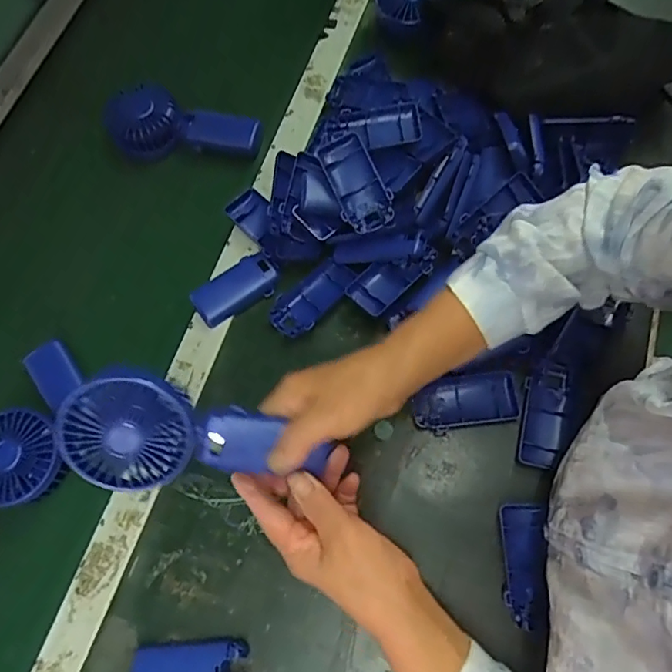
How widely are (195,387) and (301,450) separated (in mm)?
185

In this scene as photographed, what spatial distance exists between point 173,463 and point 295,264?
0.244 meters

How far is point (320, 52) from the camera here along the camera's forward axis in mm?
608

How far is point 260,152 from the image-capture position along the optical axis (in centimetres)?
59.2

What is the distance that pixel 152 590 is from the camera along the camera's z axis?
0.457 meters

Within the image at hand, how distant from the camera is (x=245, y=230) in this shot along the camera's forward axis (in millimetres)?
554

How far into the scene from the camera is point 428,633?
34.2cm

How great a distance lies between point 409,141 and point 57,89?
44.1 centimetres

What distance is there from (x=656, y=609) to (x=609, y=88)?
22.79 inches

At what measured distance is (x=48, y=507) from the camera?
497 millimetres

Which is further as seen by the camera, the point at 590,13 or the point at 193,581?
the point at 590,13

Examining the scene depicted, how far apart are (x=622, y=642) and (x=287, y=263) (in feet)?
1.322

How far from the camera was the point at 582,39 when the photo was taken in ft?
1.768

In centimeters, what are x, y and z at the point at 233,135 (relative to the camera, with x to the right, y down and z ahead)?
(-11.4, -22.3, 58.5)

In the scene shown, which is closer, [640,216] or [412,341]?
[640,216]

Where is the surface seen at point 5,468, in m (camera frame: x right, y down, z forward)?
(-0.295, 0.118, 0.471)

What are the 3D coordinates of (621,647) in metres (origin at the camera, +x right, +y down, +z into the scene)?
(0.153, 0.167, 0.282)

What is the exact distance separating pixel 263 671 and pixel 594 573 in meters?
0.275

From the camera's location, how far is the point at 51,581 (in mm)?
489

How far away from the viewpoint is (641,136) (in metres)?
0.581

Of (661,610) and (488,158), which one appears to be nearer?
(661,610)

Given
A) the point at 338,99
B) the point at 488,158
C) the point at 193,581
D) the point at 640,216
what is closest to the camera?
the point at 640,216

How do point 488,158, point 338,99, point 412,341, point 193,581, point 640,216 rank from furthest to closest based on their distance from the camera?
1. point 338,99
2. point 488,158
3. point 193,581
4. point 412,341
5. point 640,216
